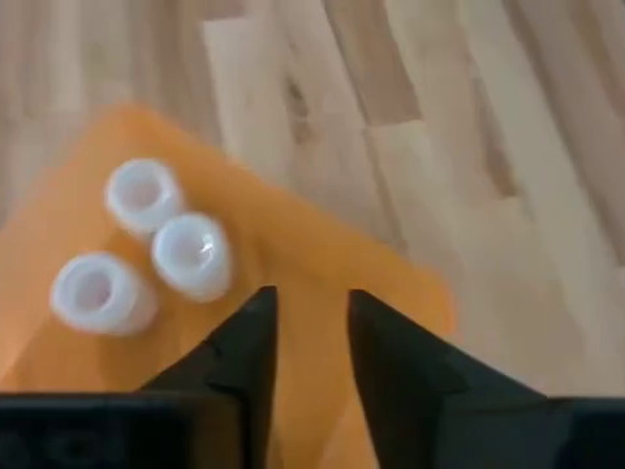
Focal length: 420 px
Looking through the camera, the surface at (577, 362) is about 26.4 cm away.
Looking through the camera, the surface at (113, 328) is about 19.6 cm away.
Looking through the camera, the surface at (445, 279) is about 27.1 cm away.
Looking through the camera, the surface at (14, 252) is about 24.2 cm away.
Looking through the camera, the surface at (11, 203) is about 25.0 cm away.
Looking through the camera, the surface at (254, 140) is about 28.4 cm away.
